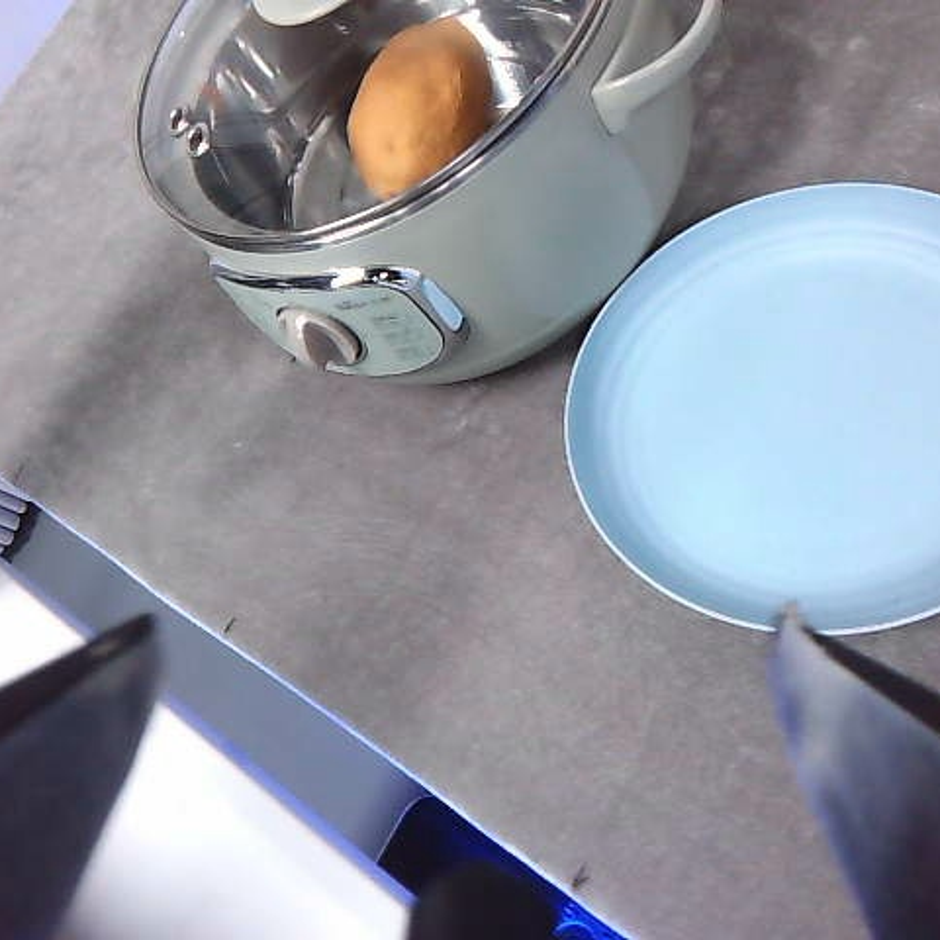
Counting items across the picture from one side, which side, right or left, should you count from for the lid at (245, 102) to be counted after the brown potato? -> right
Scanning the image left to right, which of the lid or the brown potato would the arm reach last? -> the brown potato
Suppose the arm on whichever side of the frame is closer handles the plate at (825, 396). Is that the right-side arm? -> yes
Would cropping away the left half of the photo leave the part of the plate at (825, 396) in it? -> yes
